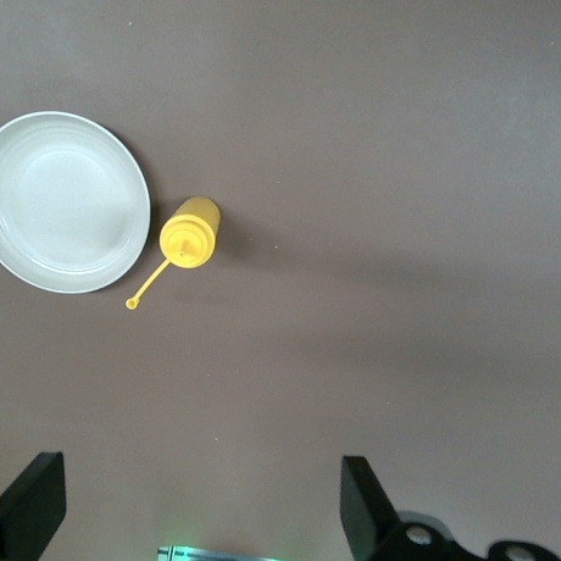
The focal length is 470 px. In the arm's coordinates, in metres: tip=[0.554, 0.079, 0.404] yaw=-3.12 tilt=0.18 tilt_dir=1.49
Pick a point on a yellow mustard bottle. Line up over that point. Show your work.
Yellow mustard bottle: pixel (189, 232)
Where the gripper would land: (231, 246)
Offset right in the picture ≈ -0.031 m
Offset up in the picture ≈ 0.041 m
Picture right, in the arm's axes = (cos(yaw), sin(yaw)) = (cos(-3.12), sin(-3.12)) = (-1.000, -0.022)
Picture up, in the arm's axes = (-sin(yaw), cos(yaw)) = (0.022, -1.000)
Move = offset right × picture right + offset up × picture up = -0.031 × (-1.000, -0.022) + 0.041 × (0.022, -1.000) = (0.032, -0.040) m
New position = tip + move = (0.554, 0.079) + (0.032, -0.040) = (0.586, 0.039) m
Length of the move = √(0.032² + (-0.040)²) = 0.051 m
Lined up before moving (within 0.02 m)? 0.051 ≥ 0.02, so no
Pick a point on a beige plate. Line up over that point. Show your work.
Beige plate: pixel (59, 201)
Where the gripper would land: (231, 246)
Offset right in the picture ≈ -0.196 m
Offset up in the picture ≈ 0.054 m
Picture right, in the arm's axes = (cos(yaw), sin(yaw)) = (cos(-3.12), sin(-3.12)) = (-1.000, -0.022)
Picture up, in the arm's axes = (-sin(yaw), cos(yaw)) = (0.022, -1.000)
Move = offset right × picture right + offset up × picture up = -0.196 × (-1.000, -0.022) + 0.054 × (0.022, -1.000) = (0.197, -0.050) m
New position = tip + move = (0.554, 0.079) + (0.197, -0.050) = (0.751, 0.029) m
Length of the move = √(0.197² + (-0.050)²) = 0.203 m
Lined up before moving (within 0.02 m)? 0.203 ≥ 0.02, so no
